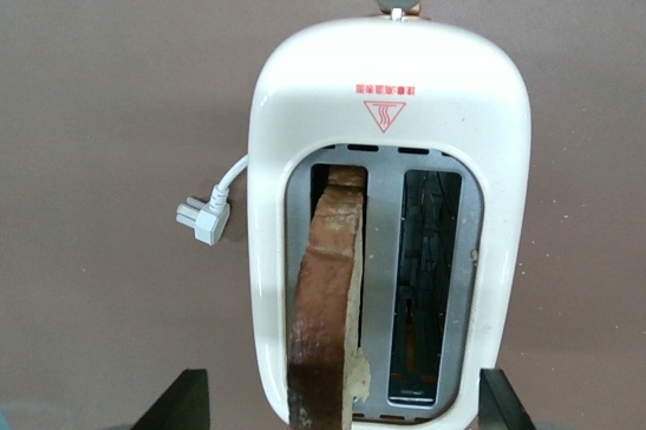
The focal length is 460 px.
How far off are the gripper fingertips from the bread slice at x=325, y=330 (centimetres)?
Approximately 2.9 cm.
